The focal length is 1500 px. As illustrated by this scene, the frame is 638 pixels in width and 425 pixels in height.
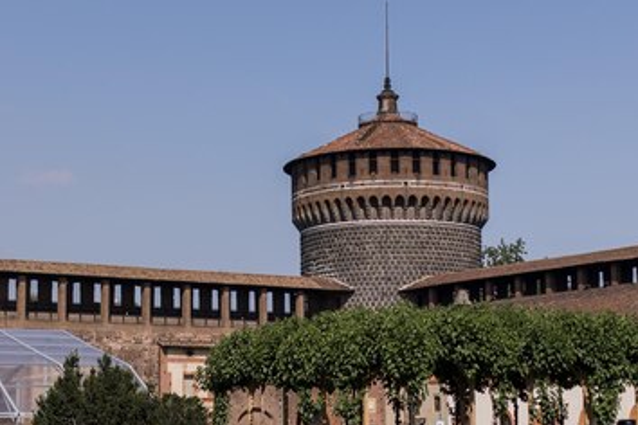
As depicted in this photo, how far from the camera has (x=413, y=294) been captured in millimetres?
69832

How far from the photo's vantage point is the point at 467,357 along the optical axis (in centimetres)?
2752

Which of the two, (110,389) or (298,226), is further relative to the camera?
(298,226)

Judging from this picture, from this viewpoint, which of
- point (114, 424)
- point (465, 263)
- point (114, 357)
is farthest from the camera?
point (465, 263)

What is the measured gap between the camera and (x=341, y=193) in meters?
70.2

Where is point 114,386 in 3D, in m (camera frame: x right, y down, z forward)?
(-3.61, 3.07, 26.43)

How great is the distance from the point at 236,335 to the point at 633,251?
33.0m

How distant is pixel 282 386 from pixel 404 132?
43980 millimetres

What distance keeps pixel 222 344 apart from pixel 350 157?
40.2 m

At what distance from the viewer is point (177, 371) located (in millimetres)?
62858

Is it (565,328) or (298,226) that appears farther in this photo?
(298,226)

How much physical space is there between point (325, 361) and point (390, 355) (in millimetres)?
1531

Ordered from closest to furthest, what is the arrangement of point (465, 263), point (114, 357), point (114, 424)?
1. point (114, 424)
2. point (114, 357)
3. point (465, 263)

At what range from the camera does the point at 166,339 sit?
62.8m

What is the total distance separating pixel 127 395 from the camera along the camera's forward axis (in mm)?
26399

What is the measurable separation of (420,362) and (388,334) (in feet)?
2.58

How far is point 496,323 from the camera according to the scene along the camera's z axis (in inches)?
1106

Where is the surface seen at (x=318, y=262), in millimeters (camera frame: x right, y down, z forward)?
(-43, 2363, 71413)

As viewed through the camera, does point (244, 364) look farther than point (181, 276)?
No

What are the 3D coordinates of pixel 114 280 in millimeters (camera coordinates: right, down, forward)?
(-8611, 2846, 63063)

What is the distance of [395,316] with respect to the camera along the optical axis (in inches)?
1073

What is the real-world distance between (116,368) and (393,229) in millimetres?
42980

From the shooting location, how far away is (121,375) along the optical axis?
26.9m
